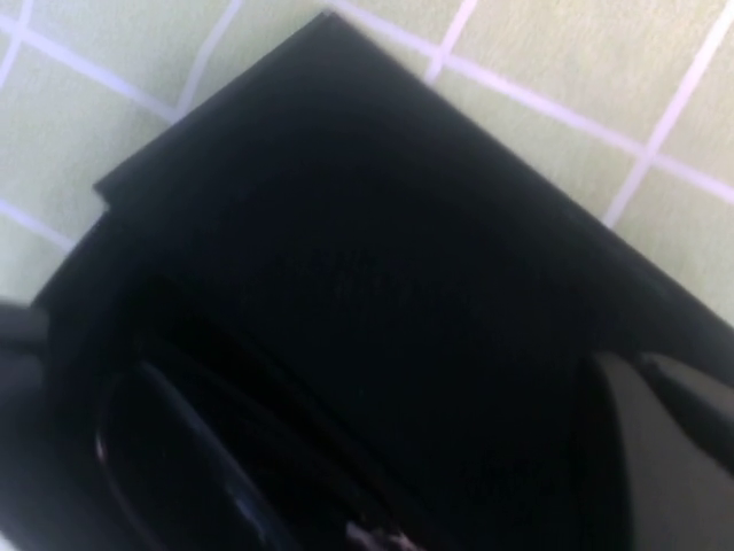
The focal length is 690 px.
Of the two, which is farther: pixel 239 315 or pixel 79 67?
pixel 79 67

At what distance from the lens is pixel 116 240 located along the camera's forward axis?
0.144 m

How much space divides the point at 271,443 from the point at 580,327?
0.212 ft

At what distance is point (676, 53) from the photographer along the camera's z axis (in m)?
0.136

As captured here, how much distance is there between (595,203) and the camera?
139mm

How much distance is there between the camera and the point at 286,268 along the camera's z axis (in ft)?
0.465

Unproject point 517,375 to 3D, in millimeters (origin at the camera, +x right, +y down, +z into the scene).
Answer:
(30, 17, 137)

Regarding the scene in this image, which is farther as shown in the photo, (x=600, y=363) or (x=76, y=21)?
(x=76, y=21)

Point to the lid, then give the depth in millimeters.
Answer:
(379, 230), 142 millimeters

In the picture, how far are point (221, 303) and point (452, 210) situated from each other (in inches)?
1.99

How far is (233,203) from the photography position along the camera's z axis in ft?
0.473

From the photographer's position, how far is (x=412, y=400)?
0.137 m

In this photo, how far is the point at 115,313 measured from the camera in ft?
0.460

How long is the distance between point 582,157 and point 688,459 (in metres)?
0.075

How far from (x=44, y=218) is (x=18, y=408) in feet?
0.201

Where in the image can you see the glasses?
(173, 460)

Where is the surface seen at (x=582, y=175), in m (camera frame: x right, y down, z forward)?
(0.043, -0.023, 0.140)

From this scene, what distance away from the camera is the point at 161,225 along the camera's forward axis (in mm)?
144

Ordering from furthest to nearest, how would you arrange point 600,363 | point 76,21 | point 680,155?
point 76,21 > point 680,155 > point 600,363
